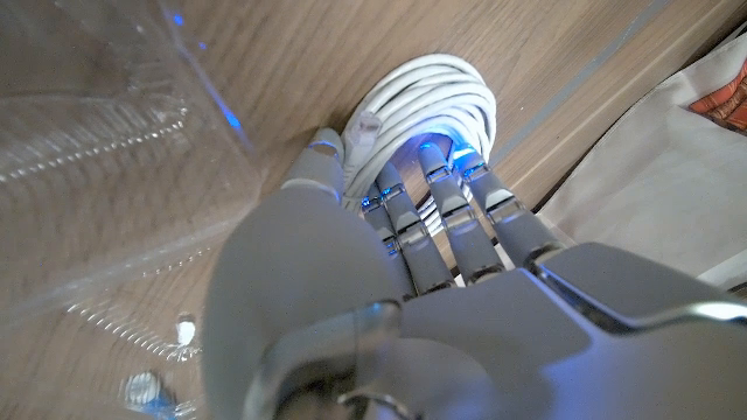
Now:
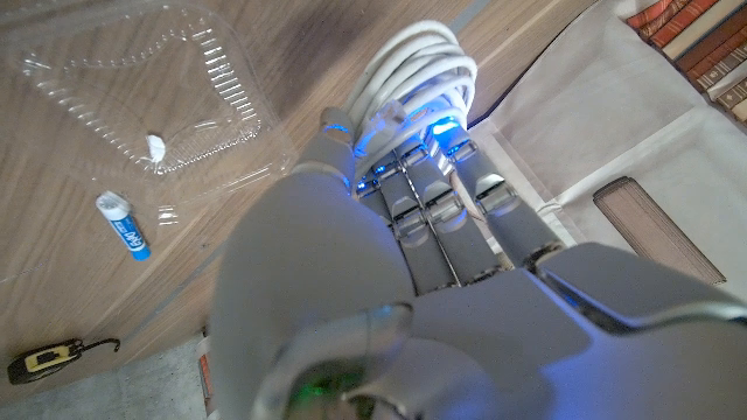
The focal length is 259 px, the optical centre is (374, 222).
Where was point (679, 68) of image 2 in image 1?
out of view
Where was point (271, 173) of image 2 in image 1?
hidden
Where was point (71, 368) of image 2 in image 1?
out of view
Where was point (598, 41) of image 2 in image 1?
[662, 132]
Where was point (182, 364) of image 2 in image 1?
out of view
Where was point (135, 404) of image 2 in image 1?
out of view
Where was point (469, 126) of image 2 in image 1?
hidden
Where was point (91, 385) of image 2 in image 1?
out of view
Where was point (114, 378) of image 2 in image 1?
out of view
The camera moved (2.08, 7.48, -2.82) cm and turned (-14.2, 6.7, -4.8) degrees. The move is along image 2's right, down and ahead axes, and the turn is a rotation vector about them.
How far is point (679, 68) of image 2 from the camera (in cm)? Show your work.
In image 1: out of view, so can't triangulate
Depth by eye ≈ 33.3 cm
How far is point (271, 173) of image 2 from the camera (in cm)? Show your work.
In image 1: hidden, so can't triangulate
Depth by eye ≈ 33.2 cm
